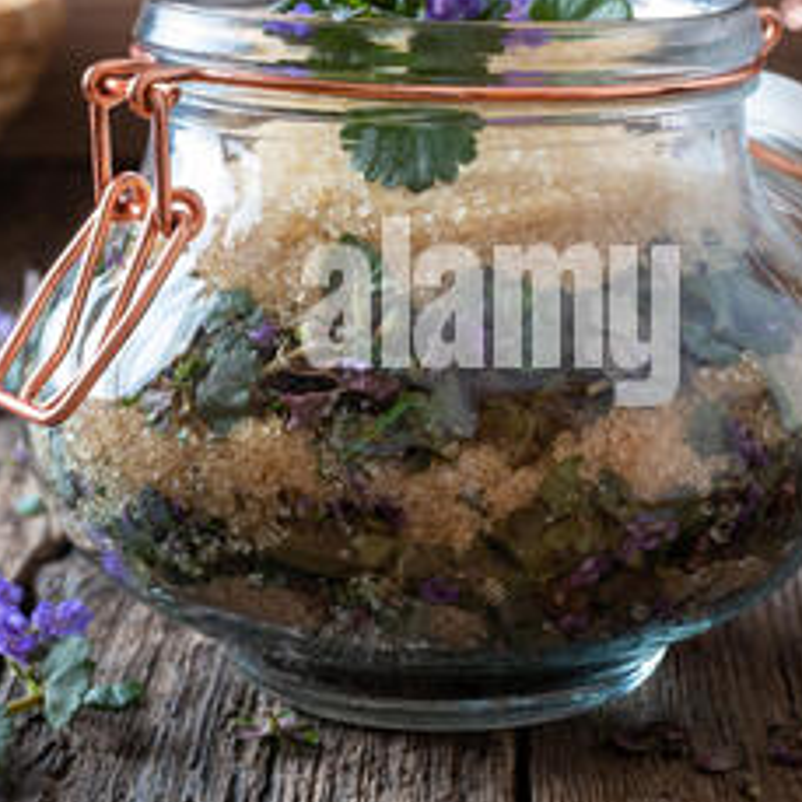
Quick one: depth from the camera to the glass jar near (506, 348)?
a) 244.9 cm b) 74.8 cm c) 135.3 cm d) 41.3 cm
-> d)
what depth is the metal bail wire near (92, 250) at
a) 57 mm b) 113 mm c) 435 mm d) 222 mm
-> c)
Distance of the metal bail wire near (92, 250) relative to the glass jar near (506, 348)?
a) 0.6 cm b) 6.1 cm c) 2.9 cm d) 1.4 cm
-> b)
